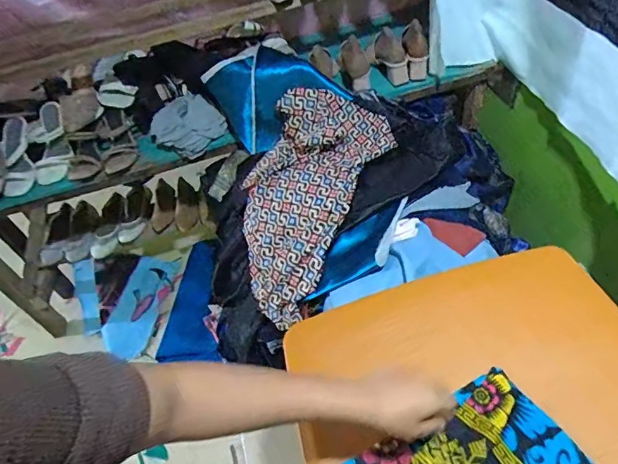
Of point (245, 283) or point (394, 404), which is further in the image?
point (245, 283)

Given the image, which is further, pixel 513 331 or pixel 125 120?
pixel 125 120

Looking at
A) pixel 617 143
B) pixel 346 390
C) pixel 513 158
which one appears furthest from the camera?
pixel 513 158

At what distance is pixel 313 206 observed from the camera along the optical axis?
3.230 feet

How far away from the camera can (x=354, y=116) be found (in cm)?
105.5

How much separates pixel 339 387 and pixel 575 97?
33.82 inches

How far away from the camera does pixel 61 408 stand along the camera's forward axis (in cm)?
26.9

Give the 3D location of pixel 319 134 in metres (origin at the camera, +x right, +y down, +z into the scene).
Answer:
(0.026, -0.231, 1.035)

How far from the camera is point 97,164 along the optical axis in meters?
1.141

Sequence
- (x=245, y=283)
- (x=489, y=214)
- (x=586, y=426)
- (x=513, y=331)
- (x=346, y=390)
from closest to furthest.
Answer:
1. (x=346, y=390)
2. (x=586, y=426)
3. (x=513, y=331)
4. (x=489, y=214)
5. (x=245, y=283)

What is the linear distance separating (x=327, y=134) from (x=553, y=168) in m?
0.669

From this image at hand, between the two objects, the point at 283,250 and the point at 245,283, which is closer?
the point at 283,250

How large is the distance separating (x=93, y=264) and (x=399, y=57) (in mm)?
1282

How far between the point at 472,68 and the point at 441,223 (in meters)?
0.533

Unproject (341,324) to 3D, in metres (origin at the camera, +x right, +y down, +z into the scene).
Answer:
(0.050, 0.139, 0.658)

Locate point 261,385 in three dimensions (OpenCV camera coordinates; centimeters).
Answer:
(-4.4, 14.3, 41.3)

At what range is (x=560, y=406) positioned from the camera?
544 mm

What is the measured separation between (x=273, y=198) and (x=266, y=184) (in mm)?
40

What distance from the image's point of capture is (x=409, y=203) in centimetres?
89.0

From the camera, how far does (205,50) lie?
3.818 ft

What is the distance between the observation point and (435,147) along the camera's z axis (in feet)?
3.298

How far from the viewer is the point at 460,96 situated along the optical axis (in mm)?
1229

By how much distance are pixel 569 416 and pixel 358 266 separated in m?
0.413
